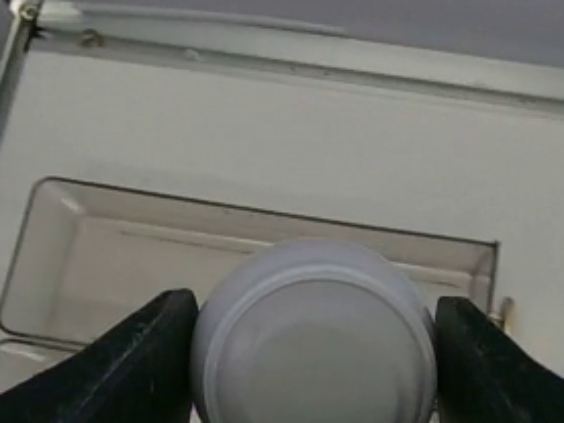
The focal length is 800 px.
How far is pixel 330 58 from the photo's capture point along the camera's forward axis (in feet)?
1.605

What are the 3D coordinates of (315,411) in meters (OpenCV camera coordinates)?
(0.005, 0.028, 0.112)

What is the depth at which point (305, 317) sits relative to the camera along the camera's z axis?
114mm

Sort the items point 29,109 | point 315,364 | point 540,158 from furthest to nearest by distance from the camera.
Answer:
1. point 29,109
2. point 540,158
3. point 315,364

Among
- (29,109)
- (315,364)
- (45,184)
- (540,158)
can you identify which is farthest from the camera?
(29,109)

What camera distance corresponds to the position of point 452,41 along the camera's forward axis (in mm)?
473

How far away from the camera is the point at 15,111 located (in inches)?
18.99

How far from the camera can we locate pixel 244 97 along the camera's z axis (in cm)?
47.2

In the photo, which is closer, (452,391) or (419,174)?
(452,391)

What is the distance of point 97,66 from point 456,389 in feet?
1.357

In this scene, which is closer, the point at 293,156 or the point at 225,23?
the point at 293,156

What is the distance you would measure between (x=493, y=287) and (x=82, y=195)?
0.223 metres

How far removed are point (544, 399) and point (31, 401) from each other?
0.194 feet

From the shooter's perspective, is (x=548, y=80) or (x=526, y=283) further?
(x=548, y=80)

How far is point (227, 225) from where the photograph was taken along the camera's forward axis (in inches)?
17.13

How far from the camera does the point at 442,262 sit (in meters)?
0.421

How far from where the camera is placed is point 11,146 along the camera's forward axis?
1.560 ft

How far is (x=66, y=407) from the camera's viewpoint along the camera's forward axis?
0.091 m

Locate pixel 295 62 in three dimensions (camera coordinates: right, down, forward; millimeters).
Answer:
(9, -92, 494)

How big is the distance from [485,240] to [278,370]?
34.0 cm

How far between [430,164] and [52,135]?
21.9 centimetres

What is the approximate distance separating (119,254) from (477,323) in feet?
1.113

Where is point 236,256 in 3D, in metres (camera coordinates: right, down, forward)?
(-0.024, 0.024, 0.435)
